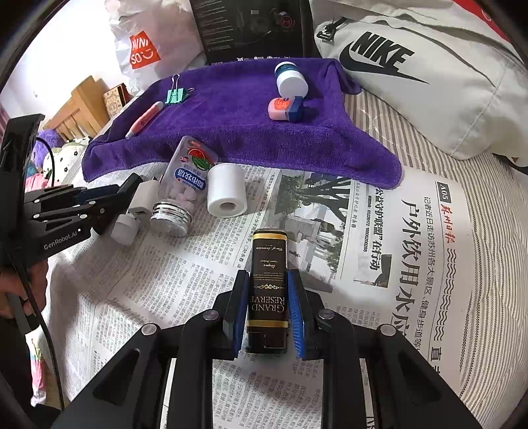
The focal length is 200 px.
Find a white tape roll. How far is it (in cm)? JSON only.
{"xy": [226, 182], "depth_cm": 13.6}
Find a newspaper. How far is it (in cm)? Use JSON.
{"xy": [382, 256], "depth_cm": 12.2}
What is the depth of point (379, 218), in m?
0.135
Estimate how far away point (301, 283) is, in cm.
10.1
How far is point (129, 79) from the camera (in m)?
0.315
